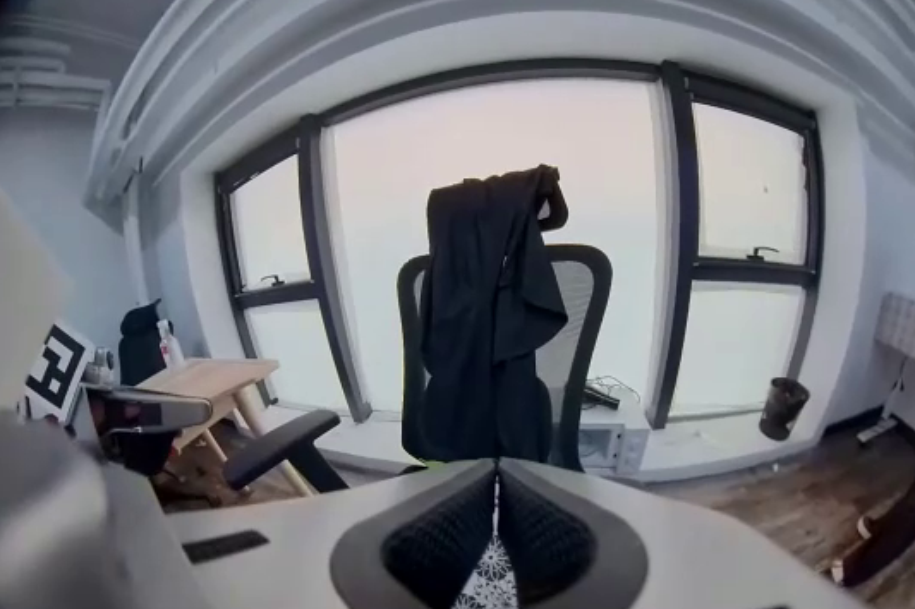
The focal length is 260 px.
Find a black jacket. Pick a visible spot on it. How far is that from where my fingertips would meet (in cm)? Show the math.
Where the fingertips would meet: pixel (478, 453), depth ≈ 10.7 cm
Black jacket: pixel (488, 307), depth ≈ 53.9 cm
Ahead = object depth - fingertip depth = 53.9 - 10.7 = 43.2 cm
Right of the fingertips ≈ -0.5 cm
Down from the fingertips ≈ -10.4 cm
Distance = sqrt(ahead^2 + right^2 + down^2) = sqrt(43.2^2 + (-0.5)^2 + (-10.4)^2) = 44.4 cm
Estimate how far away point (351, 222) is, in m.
1.113
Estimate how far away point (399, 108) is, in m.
0.916
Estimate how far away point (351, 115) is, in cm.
93.0
